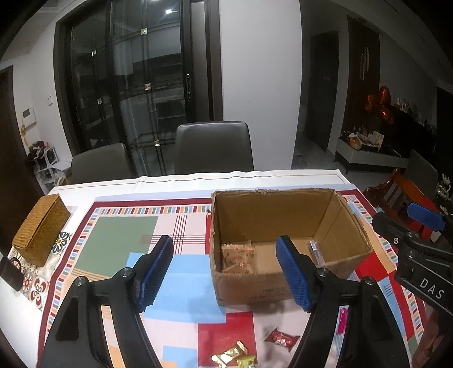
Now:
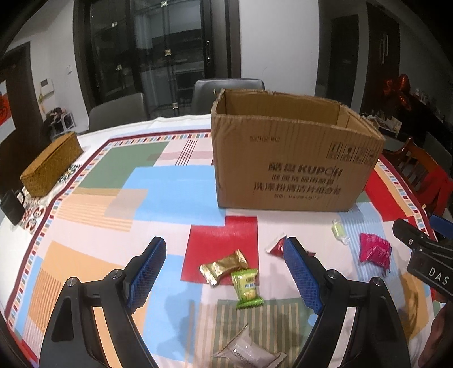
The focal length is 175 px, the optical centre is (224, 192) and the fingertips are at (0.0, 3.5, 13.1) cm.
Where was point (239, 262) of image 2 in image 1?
[241, 351]
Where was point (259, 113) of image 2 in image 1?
[252, 215]
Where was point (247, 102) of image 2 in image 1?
[239, 203]
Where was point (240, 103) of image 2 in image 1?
[232, 206]
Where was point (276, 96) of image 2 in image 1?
[270, 195]
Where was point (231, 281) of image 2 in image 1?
[236, 364]
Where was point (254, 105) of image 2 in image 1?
[246, 204]
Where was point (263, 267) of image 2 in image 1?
[260, 353]
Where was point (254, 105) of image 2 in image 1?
[246, 203]
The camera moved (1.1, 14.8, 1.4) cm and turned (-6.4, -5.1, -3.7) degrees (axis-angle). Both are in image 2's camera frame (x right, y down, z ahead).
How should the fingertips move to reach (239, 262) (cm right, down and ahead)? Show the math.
Same point in image 1: (241, 351)
Lens distortion: too large to triangulate
Depth ≈ 20.2 cm
Right of the camera ≈ 1.8 cm
Down from the camera ≈ 8.6 cm
From the fingertips = (right, down, depth) - fingertips = (1.8, 8.6, 20.2) - (0.0, 3.5, 13.1) = (1.8, 5.1, 7.1) cm
Would closing now pinch that exact spot? no
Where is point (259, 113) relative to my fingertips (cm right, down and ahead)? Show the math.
Same point in image 1: (252, 215)
Lens distortion: too large to triangulate
Depth ≈ 29.4 cm
Right of the camera ≈ 6.5 cm
Down from the camera ≈ -14.5 cm
From the fingertips = (right, down, depth) - fingertips = (6.5, -14.5, 29.4) - (0.0, 3.5, 13.1) = (6.5, -18.0, 16.3) cm
Would closing now pinch that exact spot? no
